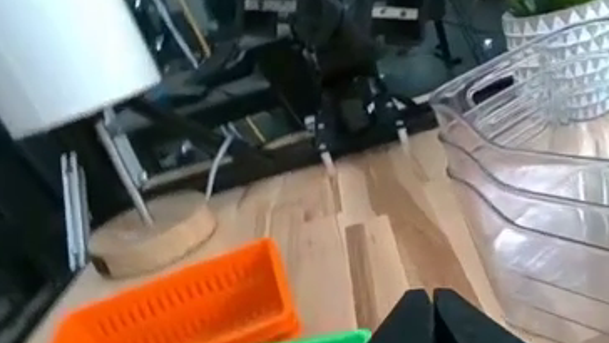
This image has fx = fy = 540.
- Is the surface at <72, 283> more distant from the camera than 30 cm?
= yes
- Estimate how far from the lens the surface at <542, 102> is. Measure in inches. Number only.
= 24
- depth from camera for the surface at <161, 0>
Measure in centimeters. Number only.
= 377
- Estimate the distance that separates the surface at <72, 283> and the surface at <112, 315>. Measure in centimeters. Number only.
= 31
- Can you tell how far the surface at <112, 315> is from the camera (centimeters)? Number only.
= 38
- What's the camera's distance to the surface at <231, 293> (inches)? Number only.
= 15
